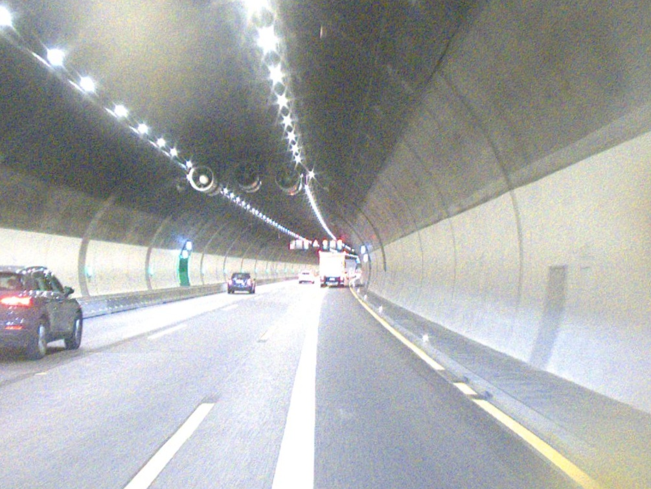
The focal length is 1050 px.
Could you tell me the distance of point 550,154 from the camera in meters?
16.3

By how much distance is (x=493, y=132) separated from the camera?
1942 centimetres

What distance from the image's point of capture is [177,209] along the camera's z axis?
252ft

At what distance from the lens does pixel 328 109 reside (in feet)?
118

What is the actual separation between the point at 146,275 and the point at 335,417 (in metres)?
65.5

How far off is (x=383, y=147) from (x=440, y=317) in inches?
246

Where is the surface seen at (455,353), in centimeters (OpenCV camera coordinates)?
(245, 195, 1953)

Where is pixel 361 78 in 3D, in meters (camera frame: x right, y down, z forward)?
(0.92, -4.08, 27.16)

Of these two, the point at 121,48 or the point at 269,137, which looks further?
the point at 269,137

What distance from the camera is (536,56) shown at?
14.4 meters

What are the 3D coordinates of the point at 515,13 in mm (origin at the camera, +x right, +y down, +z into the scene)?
(2552, -2957, 14092)

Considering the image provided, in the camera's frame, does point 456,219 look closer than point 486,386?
No

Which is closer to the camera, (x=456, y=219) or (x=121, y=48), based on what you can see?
(x=456, y=219)

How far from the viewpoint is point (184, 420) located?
11011mm

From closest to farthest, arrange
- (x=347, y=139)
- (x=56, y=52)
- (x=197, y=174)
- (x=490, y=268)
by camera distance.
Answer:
(x=490, y=268)
(x=56, y=52)
(x=347, y=139)
(x=197, y=174)

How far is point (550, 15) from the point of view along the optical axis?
13.0m

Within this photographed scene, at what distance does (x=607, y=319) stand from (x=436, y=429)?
4.02m

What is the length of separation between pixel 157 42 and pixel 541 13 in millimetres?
20646

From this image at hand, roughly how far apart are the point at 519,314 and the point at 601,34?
28.1 feet

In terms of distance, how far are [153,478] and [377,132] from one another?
2594 cm

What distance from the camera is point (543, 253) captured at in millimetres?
17873

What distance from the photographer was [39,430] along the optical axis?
1032 centimetres

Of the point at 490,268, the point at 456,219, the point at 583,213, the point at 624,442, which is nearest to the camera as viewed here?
the point at 624,442
